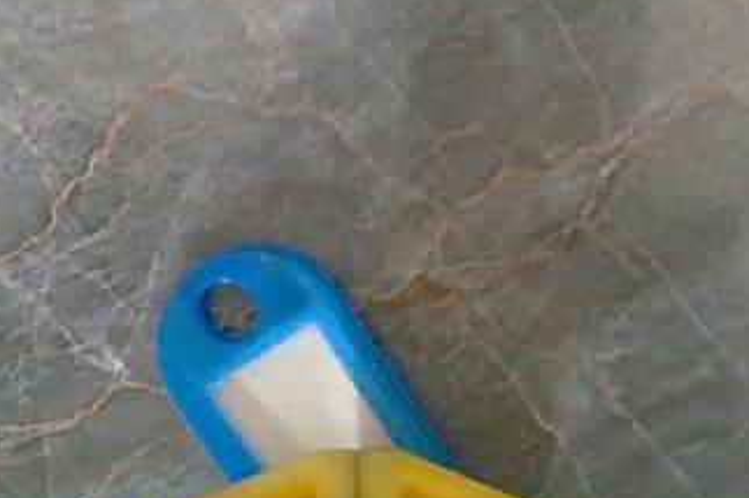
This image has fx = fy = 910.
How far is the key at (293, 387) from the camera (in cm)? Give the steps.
Actual span ≈ 2.2 cm
Endpoints: (202, 448), (371, 336)
Apparent span = √((371 − 202)² + (448 − 336)²) = 203 px
Distance = focal length × actual span ÷ apparent span = 910 × 2.2 ÷ 203 = 9.9 cm
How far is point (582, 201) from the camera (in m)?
0.090
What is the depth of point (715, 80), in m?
0.087
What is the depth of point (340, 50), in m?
0.091
